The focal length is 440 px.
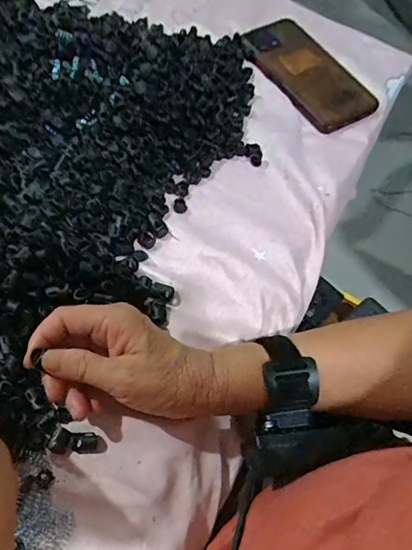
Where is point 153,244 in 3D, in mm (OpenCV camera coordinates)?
(-51, -23, 418)

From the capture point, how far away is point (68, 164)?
43.4cm

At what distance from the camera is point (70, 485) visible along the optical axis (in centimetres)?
28.6

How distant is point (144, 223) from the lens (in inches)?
16.57

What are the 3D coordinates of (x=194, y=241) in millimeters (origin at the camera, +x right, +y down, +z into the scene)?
(-14, -25, 426)

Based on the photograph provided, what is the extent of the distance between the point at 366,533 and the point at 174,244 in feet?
0.92

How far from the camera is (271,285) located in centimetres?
41.3

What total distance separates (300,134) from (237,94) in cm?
7.8

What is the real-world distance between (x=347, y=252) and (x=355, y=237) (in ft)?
0.19

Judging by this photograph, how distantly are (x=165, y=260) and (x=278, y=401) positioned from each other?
0.552 ft

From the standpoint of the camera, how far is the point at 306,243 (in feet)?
1.48

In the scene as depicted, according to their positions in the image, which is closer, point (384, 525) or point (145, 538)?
point (384, 525)

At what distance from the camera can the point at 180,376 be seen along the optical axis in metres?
0.29

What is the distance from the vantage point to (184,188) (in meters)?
0.46

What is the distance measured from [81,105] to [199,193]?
0.474 ft

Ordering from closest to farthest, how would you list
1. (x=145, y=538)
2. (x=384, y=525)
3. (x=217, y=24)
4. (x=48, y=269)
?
(x=384, y=525)
(x=145, y=538)
(x=48, y=269)
(x=217, y=24)

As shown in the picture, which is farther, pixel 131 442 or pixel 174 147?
pixel 174 147

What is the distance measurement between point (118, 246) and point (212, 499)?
231 mm

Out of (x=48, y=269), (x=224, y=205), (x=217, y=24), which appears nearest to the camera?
(x=48, y=269)

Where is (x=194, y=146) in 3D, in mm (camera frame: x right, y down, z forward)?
(-17, -117, 478)

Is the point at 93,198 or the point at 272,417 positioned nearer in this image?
the point at 272,417

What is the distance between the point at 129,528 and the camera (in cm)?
27.7

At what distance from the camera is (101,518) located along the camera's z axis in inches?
10.83
